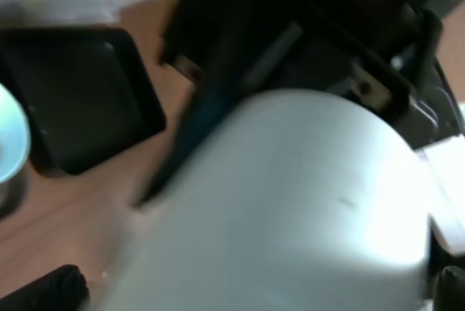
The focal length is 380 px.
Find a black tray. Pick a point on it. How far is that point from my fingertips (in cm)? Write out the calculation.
Where the fingertips would meet: at (251, 288), depth ≈ 9.5 cm
Black tray: at (72, 72), depth ≈ 55.2 cm
Forward = object depth - fingertip depth = 55.2 - 9.5 = 45.7 cm
Right of the fingertips ≈ -26.7 cm
Down from the fingertips ≈ -15.3 cm
Distance = √(forward² + right² + down²) = √(45.7² + (-26.7)² + (-15.3)²) = 55.1 cm
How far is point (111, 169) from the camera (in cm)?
57.9
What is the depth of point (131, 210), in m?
0.60
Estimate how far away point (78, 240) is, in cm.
48.9
